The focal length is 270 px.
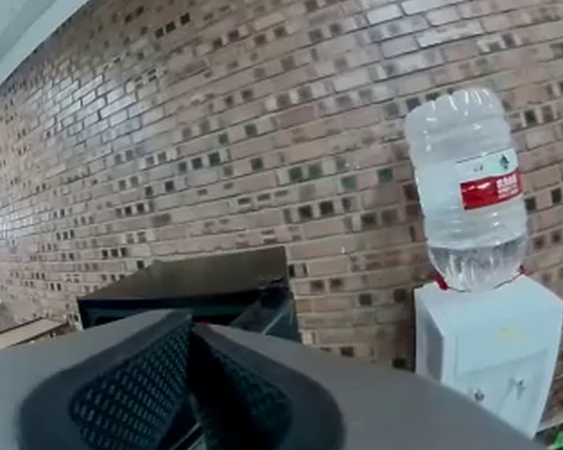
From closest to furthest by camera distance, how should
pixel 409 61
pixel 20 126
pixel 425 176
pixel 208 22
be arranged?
1. pixel 425 176
2. pixel 409 61
3. pixel 208 22
4. pixel 20 126

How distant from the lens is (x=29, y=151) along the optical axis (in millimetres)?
1158

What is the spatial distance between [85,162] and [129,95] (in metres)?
0.42

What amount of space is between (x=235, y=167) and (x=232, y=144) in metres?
0.08

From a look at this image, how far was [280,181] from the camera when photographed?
0.90 meters

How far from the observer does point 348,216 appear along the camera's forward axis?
0.88m

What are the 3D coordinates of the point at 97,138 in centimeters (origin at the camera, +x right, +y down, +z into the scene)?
(-84.9, -39.8, 103.0)

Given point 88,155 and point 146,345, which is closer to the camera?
point 146,345

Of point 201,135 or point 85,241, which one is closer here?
point 201,135

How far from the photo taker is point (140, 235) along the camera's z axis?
1.05 m

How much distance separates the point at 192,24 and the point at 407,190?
987 millimetres

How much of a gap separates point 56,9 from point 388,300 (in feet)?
7.55

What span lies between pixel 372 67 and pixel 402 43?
129mm

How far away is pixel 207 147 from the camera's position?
932mm

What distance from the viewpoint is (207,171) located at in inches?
37.21

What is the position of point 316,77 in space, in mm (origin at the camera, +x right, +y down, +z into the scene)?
(136, -464, 828)

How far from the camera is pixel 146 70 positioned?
3.053ft

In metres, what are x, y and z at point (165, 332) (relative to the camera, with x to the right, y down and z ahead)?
(-0.038, 0.039, 0.087)

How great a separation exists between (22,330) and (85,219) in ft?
2.59

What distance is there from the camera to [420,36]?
0.75 metres

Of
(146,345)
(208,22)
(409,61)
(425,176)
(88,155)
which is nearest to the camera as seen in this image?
(146,345)

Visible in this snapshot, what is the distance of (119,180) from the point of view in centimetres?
103.4

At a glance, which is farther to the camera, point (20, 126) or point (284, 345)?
point (20, 126)
